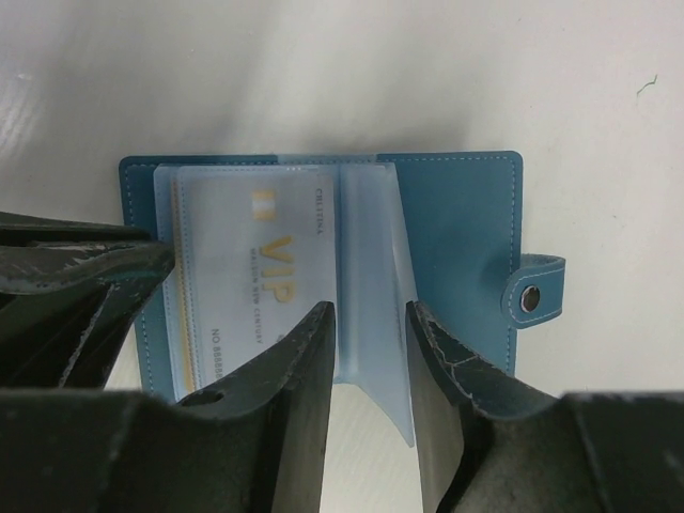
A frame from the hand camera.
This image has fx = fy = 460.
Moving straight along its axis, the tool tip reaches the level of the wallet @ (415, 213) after 43 mm.
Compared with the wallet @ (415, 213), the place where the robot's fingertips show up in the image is lower.
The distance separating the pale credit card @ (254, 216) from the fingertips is 57 mm.
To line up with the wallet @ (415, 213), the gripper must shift right.
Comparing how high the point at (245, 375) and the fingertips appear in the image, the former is lower.
